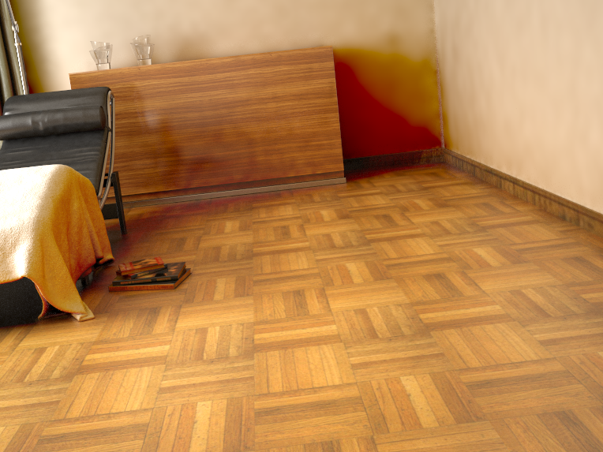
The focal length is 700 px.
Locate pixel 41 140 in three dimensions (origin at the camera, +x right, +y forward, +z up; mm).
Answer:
(-1393, 3693, 456)

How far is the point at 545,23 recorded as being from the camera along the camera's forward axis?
307cm

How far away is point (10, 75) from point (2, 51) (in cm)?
17

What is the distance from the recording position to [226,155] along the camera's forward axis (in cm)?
449

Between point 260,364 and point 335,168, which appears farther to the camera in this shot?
point 335,168

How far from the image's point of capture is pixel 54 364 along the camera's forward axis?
7.01 feet

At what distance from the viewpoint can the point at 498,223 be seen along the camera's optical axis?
3.20 metres

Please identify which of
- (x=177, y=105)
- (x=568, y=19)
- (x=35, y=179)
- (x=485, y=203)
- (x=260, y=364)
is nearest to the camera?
(x=260, y=364)

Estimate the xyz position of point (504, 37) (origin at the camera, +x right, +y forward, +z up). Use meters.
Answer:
(1.05, 3.58, 0.98)

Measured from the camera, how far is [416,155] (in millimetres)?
5024

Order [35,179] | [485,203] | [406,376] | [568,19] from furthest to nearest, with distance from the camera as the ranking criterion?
[485,203], [568,19], [35,179], [406,376]

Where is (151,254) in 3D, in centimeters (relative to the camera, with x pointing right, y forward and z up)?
(-71, 330, -13)

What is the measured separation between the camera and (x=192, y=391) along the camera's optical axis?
1863 mm

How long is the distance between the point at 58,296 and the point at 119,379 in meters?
0.63

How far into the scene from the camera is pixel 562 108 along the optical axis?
3025 millimetres

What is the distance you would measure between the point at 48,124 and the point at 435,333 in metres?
2.46

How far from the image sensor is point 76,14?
464 cm

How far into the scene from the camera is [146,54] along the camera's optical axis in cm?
441

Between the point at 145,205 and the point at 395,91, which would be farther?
the point at 395,91

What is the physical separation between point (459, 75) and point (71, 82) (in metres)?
2.46

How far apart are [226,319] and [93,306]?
0.59 meters

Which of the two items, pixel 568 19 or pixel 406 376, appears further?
pixel 568 19

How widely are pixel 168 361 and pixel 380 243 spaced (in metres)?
1.29
